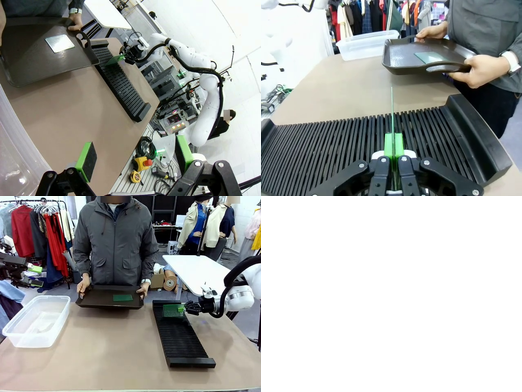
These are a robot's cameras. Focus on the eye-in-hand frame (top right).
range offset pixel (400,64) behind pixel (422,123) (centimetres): 14.8
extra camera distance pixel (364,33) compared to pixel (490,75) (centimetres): 145.7
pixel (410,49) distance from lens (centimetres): 53.9
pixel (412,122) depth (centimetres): 26.6
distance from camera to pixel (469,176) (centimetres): 15.9
